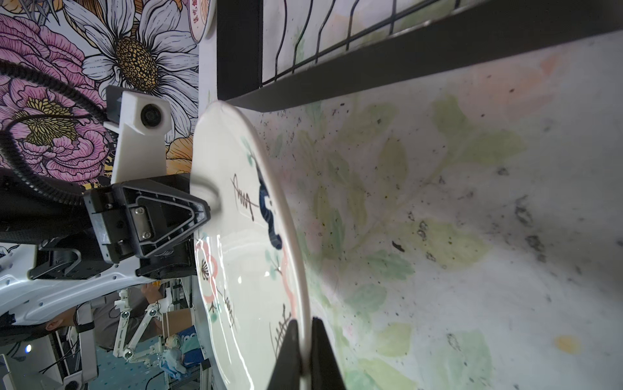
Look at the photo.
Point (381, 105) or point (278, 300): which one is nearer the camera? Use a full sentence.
Between point (381, 105) and point (278, 300), the lens is nearest to point (278, 300).
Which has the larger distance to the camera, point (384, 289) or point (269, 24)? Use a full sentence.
Seen from the camera, of point (384, 289) and point (269, 24) the further one is point (269, 24).
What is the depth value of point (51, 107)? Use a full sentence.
Along the camera's viewing axis, point (51, 107) is 479 mm out.
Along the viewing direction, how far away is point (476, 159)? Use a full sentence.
Point (476, 159) lies at roughly 126 mm from the camera.
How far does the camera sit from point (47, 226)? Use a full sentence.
Looking through the camera, point (47, 226) is about 203 mm away.
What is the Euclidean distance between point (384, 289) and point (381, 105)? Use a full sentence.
The 3D distance between point (384, 289) and point (381, 105) comes to 138 mm.
